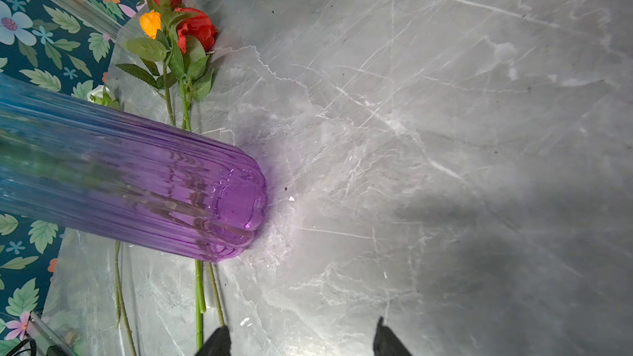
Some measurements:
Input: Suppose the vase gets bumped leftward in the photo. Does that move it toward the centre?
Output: no
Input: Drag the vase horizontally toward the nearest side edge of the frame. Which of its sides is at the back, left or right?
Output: right
